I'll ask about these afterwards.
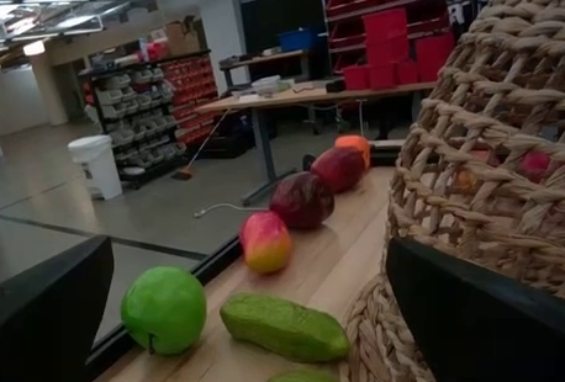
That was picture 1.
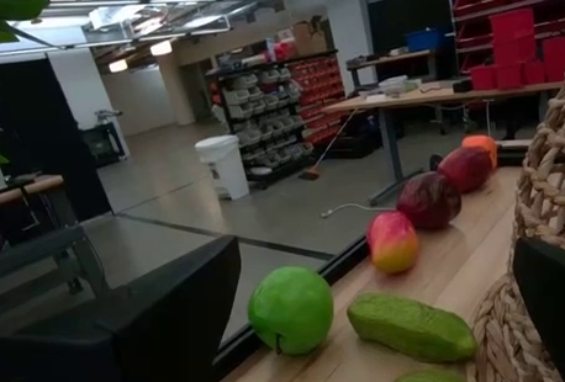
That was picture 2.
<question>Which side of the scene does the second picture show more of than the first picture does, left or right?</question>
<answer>Left.</answer>
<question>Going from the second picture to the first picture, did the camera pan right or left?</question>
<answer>Right.</answer>
